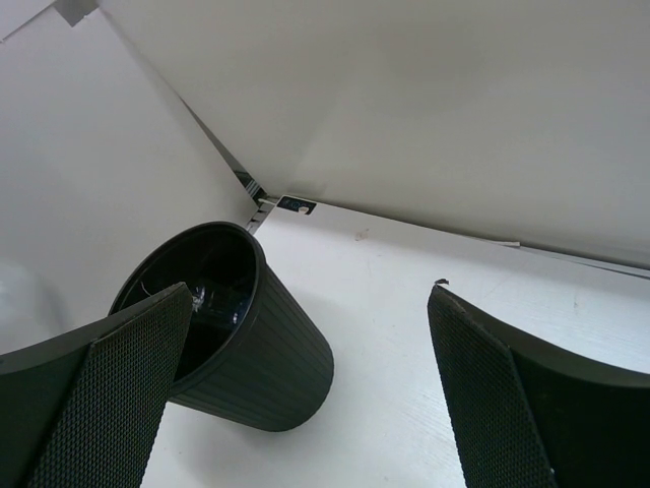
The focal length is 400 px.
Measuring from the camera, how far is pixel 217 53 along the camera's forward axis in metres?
0.617

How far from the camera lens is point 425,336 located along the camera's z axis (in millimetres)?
613

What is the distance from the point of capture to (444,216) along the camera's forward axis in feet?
2.279

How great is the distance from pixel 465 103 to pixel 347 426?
1.530 ft

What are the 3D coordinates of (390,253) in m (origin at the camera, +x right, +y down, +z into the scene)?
(0.120, 0.007, 0.733)

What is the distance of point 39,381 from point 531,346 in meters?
0.102

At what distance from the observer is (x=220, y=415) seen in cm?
51.0

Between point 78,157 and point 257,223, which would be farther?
point 257,223

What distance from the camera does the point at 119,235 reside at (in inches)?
30.79

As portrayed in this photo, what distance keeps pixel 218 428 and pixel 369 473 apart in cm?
27.8

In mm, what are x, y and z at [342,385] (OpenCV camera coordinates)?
(27, 213, 623)

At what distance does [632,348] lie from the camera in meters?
0.489

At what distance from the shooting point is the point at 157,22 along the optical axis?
0.623 metres

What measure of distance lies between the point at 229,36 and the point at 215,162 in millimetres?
380

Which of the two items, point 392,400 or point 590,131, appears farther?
point 392,400

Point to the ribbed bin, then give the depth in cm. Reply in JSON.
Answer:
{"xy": [274, 356], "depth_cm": 49.0}

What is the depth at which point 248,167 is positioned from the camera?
937 mm
